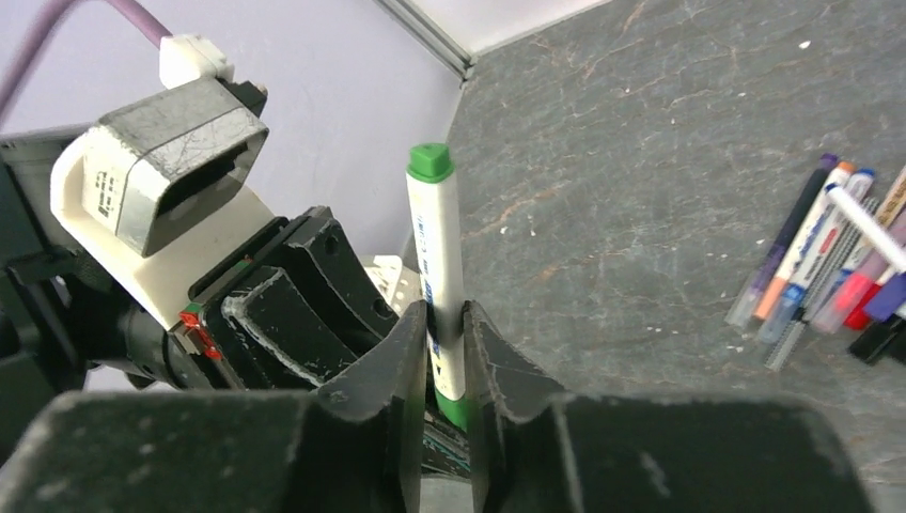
Measured from the camera, the green cap is 11.5 cm away.
The breadth of the green cap is about 1.1 cm.
